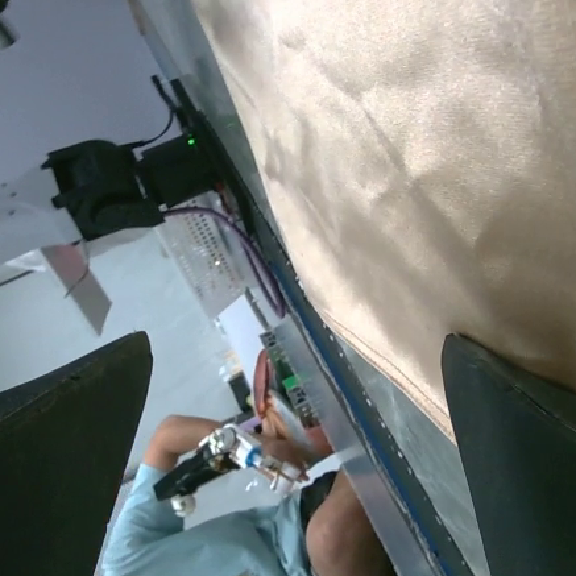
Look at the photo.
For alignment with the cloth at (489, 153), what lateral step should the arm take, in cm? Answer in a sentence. Relative to the jaws, the side-to-side position of the cloth at (489, 153) is 4 cm to the right.
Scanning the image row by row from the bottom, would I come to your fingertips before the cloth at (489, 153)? Yes.
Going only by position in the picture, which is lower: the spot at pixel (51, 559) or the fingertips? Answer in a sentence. In the picture, the spot at pixel (51, 559) appears lower than the fingertips.
